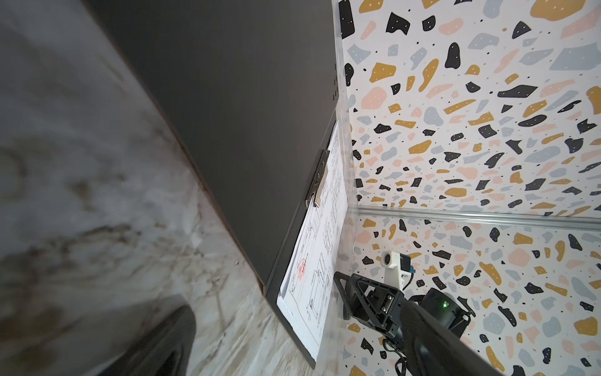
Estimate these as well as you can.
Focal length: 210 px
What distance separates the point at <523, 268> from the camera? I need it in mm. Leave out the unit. 701
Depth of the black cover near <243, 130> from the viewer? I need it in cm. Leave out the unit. 11.3
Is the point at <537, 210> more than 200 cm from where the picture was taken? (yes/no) no
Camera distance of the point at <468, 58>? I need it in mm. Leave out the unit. 405
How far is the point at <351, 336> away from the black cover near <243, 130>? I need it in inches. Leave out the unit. 31.5
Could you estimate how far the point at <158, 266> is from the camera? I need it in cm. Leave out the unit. 7.7
